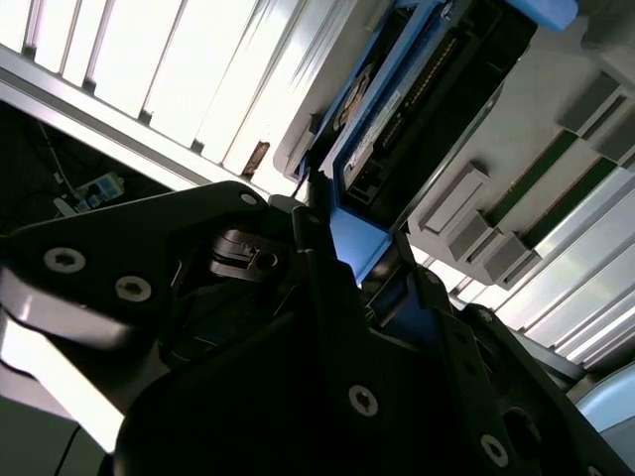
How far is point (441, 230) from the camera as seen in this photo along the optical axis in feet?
0.94

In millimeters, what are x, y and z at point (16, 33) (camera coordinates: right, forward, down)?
(-189, 245, -128)

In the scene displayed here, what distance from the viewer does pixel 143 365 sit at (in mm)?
66

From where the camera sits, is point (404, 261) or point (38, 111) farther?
point (38, 111)

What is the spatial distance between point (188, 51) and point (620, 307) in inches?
15.68

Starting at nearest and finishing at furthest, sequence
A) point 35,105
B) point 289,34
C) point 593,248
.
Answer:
point 289,34 < point 35,105 < point 593,248

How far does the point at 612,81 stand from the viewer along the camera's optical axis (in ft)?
0.74

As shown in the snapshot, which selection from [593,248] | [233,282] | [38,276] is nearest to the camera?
[38,276]

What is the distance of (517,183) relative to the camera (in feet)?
0.90

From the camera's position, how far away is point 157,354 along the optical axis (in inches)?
2.72

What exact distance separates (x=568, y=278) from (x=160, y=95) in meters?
0.34

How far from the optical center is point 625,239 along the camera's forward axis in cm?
30.3

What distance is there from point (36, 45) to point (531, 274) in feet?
1.30

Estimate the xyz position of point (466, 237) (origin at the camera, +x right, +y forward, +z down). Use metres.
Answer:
(0.109, 0.284, 0.001)

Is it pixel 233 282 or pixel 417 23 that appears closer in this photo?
pixel 233 282

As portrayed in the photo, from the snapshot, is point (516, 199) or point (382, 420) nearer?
point (382, 420)

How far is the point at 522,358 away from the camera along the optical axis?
106 millimetres

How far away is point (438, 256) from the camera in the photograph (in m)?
0.31

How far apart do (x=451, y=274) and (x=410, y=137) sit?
0.768 feet

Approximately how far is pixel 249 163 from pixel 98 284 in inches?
9.06

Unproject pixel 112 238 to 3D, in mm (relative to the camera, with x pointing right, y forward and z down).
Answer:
(-39, 75, 0)

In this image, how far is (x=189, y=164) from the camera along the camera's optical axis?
28.6 cm

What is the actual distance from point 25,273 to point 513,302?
0.35m
